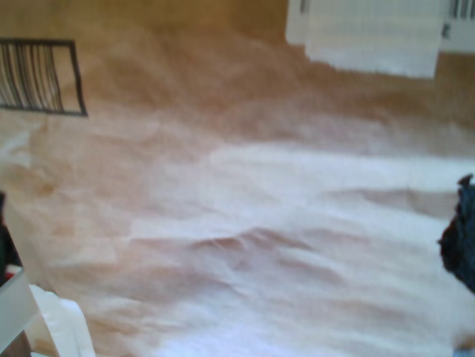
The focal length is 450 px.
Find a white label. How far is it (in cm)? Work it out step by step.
Location: (371, 33)
Opposite edges: (309, 30), (440, 39)
Size in the image = sqrt((440 - 309)^2 + (39 - 30)^2) = 131 px
Real size: about 4.9 cm
Distance from the camera = focal length * real size / size in the image = 450 * 4.9 / 131 = 16.8 cm
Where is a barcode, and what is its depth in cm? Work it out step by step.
Location: (37, 77)
Opposite edges: (43, 39), (43, 111)
Size in the image = 111 - 39 = 72 px
Real size: about 3.8 cm
Distance from the camera = focal length * real size / size in the image = 450 * 3.8 / 72 = 23.8 cm
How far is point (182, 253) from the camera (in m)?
0.296
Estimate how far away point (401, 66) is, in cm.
17.6
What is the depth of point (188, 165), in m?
0.234
